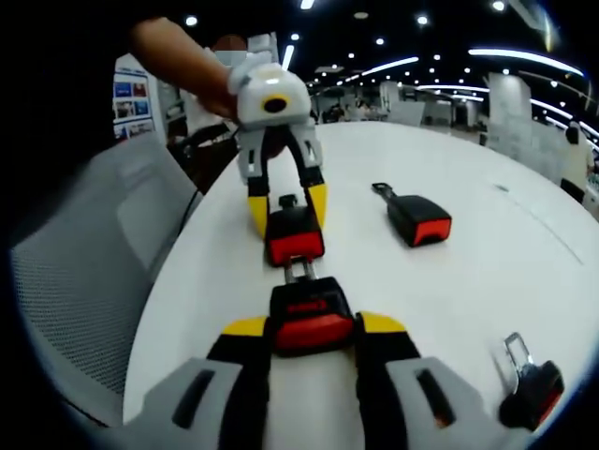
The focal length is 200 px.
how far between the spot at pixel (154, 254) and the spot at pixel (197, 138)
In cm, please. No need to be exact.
About 96 centimeters.
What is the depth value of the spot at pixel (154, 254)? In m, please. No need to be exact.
About 0.22 meters.
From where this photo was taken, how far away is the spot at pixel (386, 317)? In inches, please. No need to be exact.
About 4 inches.
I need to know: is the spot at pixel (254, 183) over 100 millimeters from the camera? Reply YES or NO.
YES.
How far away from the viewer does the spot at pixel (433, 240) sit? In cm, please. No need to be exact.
About 17 centimeters.
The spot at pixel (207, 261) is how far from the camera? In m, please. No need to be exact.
About 0.20 meters.
